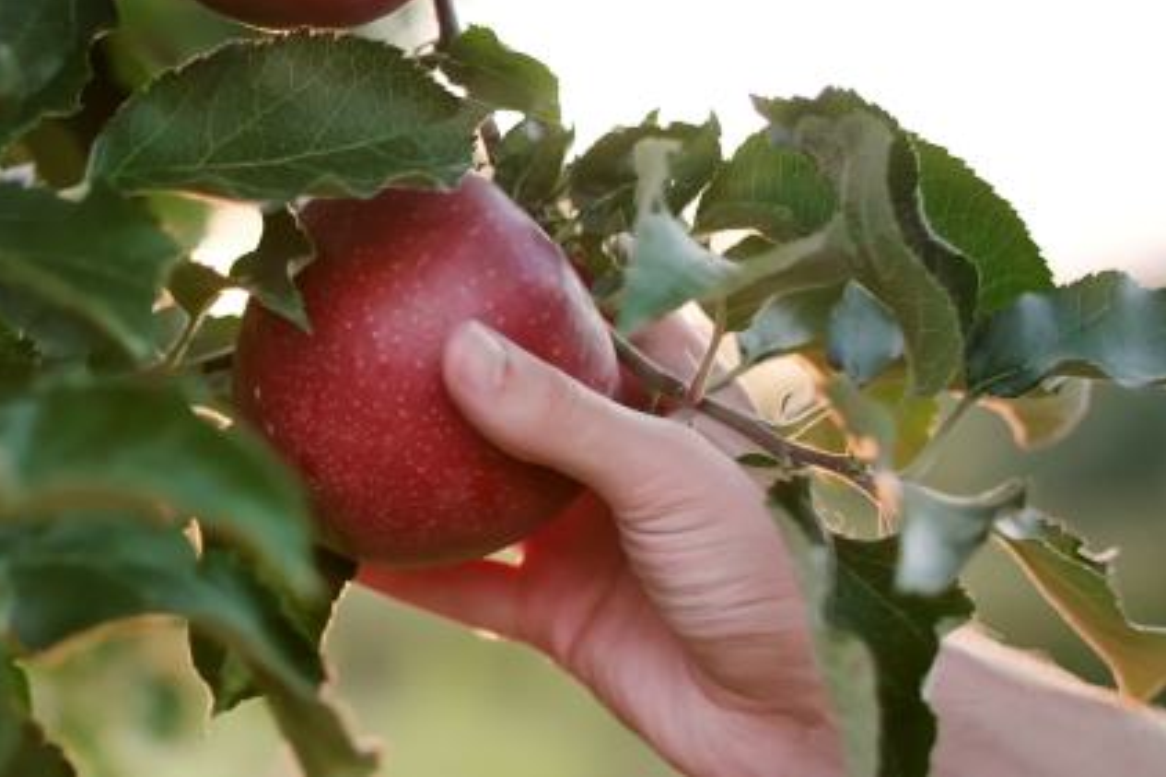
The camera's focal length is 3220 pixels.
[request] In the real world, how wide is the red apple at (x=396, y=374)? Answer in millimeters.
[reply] 75 mm wide.
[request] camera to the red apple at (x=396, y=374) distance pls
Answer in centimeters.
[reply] 60.9 cm.
